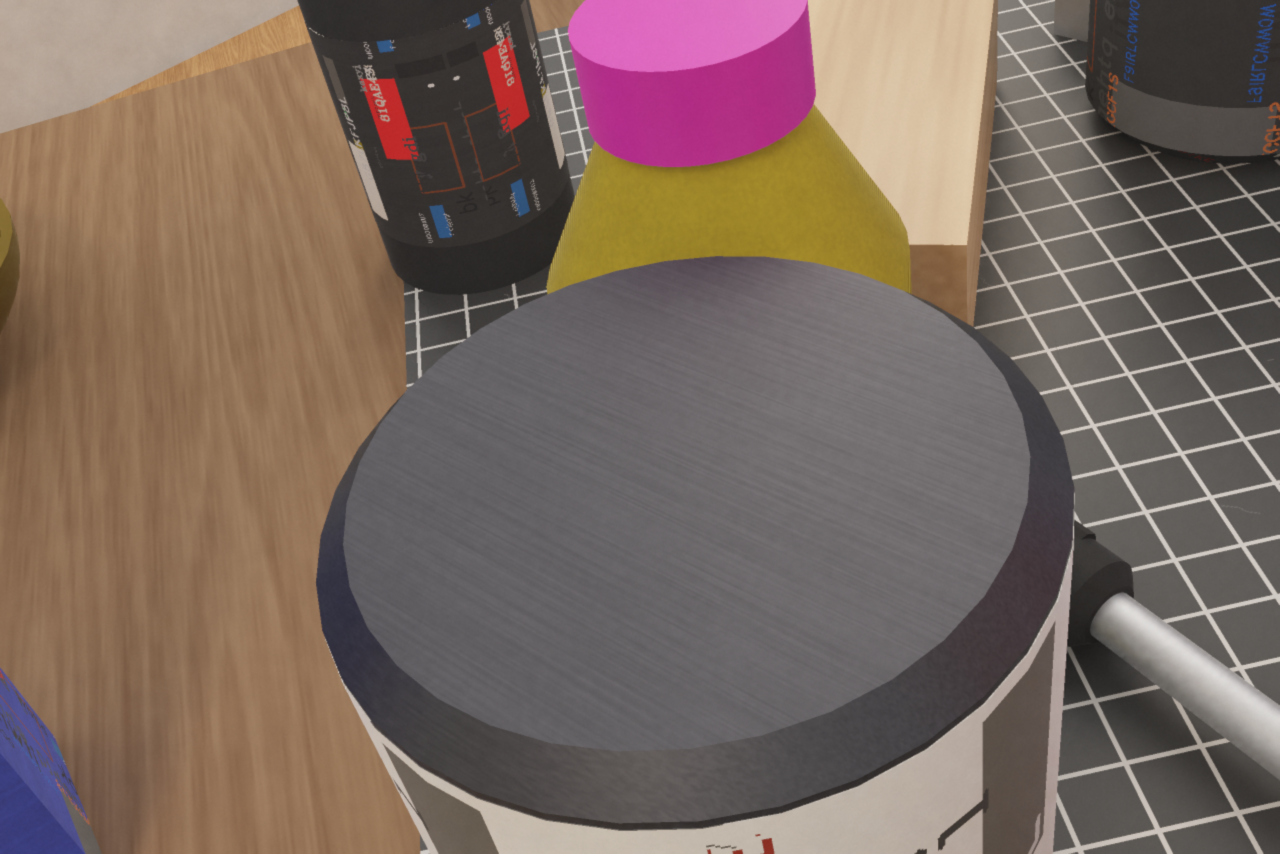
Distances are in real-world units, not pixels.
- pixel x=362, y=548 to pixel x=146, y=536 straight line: 0.193 m
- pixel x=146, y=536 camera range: 0.303 m
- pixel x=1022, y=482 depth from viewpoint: 0.122 m
